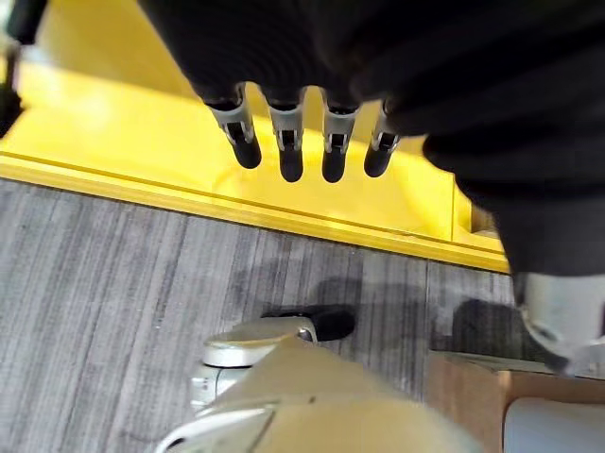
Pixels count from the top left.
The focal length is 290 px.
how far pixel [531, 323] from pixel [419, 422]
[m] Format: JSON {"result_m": 0.051}
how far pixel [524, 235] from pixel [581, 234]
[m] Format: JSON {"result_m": 0.008}
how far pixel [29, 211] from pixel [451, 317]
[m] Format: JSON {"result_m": 0.856}
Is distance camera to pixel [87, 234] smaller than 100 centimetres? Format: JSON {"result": true}
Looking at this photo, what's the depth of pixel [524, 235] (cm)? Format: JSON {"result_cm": 5.7}
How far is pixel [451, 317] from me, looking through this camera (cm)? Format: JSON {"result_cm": 62.5}
